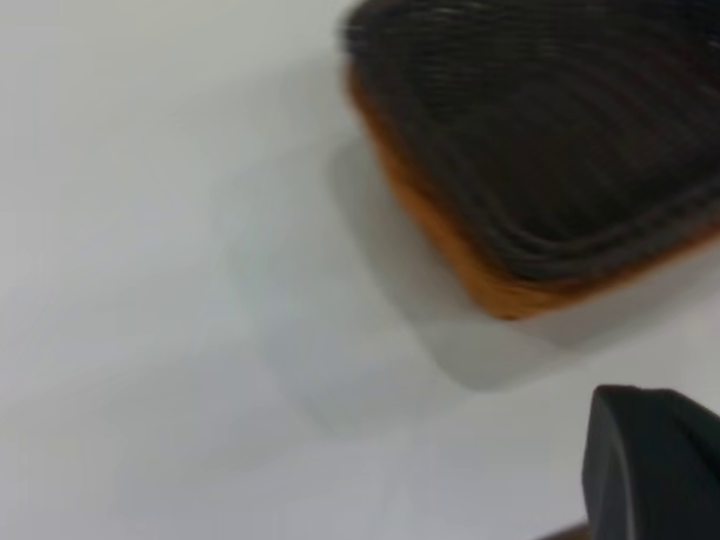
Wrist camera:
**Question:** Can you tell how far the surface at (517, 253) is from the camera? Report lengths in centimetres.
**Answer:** Around 33.1 centimetres.

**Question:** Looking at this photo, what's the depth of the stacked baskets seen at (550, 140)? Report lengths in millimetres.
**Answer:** Around 465 millimetres.

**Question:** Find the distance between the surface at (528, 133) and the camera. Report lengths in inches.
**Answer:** Around 18.4 inches.

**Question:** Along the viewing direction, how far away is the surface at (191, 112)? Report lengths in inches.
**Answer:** Around 19.7 inches.

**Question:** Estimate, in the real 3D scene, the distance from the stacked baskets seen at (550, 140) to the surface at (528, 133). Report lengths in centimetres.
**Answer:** Around 1.4 centimetres.

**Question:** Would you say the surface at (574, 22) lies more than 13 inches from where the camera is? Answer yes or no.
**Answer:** Yes.

